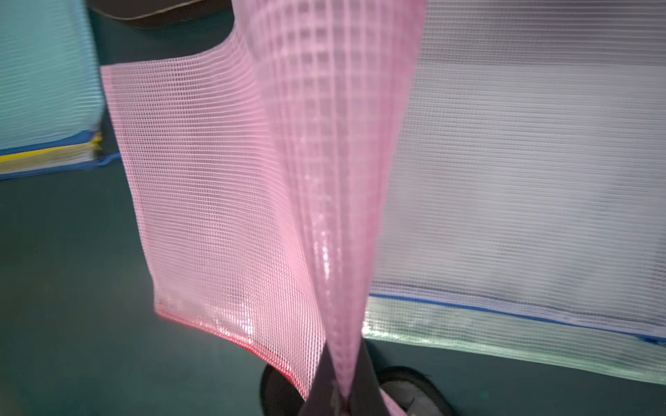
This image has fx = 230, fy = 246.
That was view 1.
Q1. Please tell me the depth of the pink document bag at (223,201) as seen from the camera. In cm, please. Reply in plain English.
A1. The pink document bag at (223,201) appears at a camera distance of 22.7 centimetres.

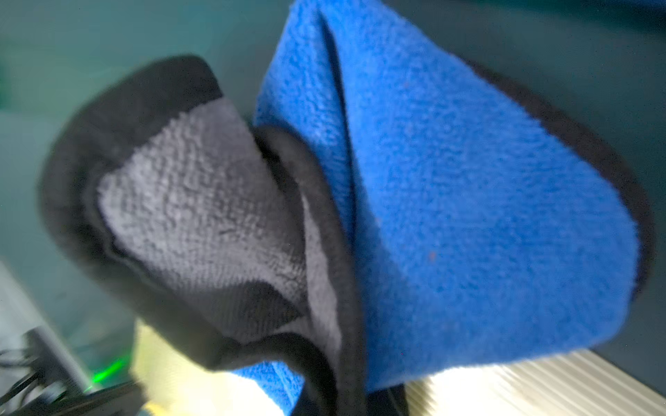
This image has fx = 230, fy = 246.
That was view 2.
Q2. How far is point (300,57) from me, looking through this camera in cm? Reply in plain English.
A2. Point (300,57) appears at a camera distance of 6.9 centimetres.

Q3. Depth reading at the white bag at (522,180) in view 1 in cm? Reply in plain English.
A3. The camera is separated from the white bag at (522,180) in view 1 by 19.5 centimetres.

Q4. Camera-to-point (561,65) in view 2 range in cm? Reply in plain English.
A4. By my estimate, point (561,65) in view 2 is 6.5 centimetres from the camera.

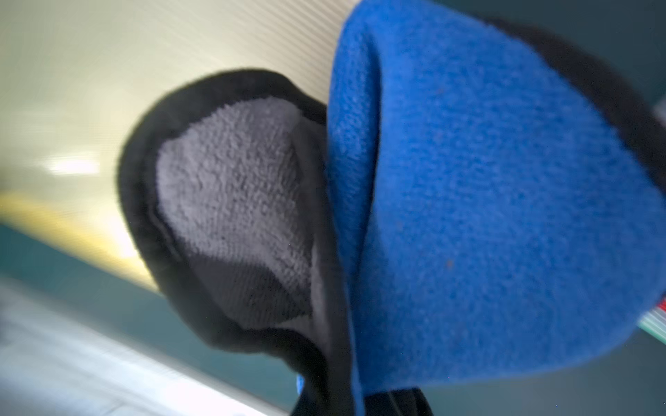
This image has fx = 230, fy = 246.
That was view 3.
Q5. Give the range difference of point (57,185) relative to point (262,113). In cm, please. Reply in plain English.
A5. Relative to point (262,113), point (57,185) is further back by 10.1 centimetres.

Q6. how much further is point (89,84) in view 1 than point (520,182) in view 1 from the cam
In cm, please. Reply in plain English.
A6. The depth of point (89,84) in view 1 exceeds that of point (520,182) in view 1 by 2.9 centimetres.

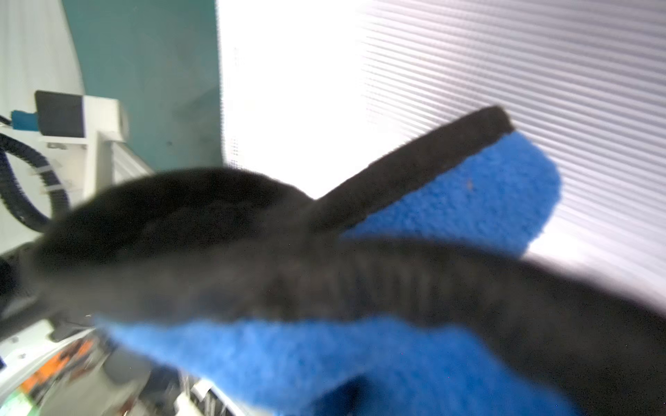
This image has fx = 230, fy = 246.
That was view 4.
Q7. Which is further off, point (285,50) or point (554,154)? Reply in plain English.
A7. Ranking point (285,50) and point (554,154) by depth, the farther comes out as point (285,50).

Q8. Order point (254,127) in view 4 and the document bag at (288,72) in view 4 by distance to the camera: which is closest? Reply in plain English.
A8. Looking at point (254,127) in view 4 and the document bag at (288,72) in view 4, the camera sits closer to the document bag at (288,72) in view 4.

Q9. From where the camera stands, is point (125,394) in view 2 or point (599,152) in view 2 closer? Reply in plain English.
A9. Of point (125,394) in view 2 and point (599,152) in view 2, the one in front from the camera's view is point (599,152) in view 2.

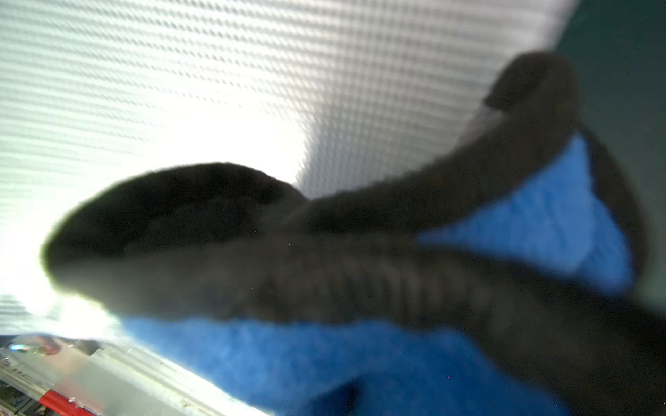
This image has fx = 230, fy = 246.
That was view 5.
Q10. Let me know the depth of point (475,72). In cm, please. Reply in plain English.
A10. The distance from the camera to point (475,72) comes out to 6.8 centimetres.

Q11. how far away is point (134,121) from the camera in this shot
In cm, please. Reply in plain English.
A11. The distance between the lens and point (134,121) is 10.8 centimetres.

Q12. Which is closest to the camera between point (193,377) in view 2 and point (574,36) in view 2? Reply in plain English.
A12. Point (193,377) in view 2 and point (574,36) in view 2 differ in depth, and the closer of them is point (574,36) in view 2.

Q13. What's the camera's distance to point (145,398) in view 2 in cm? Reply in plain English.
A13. The z-distance from the camera to point (145,398) in view 2 is 19.7 centimetres.

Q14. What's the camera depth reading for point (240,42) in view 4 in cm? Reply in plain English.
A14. The z-distance from the camera to point (240,42) in view 4 is 19.2 centimetres.

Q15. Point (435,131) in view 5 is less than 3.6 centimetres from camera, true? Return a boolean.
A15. false

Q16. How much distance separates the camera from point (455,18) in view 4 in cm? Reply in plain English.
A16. Relative to the camera, point (455,18) in view 4 sits at a depth of 12.0 centimetres.

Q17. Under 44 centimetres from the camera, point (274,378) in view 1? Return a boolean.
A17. true

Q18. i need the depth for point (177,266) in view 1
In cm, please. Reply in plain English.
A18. The image puts point (177,266) in view 1 at a depth of 25.5 centimetres.

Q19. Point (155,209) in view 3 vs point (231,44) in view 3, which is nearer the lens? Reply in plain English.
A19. When point (155,209) in view 3 and point (231,44) in view 3 are compared by distance to the camera, the closer is point (155,209) in view 3.

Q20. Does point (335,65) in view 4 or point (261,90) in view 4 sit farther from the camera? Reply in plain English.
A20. In terms of distance to the camera, between point (335,65) in view 4 and point (261,90) in view 4 the larger belongs to point (261,90) in view 4.

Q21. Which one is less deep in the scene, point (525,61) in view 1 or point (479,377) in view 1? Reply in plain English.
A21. Comparing point (525,61) in view 1 with point (479,377) in view 1, the nearer to the camera is point (525,61) in view 1.

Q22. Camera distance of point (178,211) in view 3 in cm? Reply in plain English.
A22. The camera is separated from point (178,211) in view 3 by 6.3 centimetres.

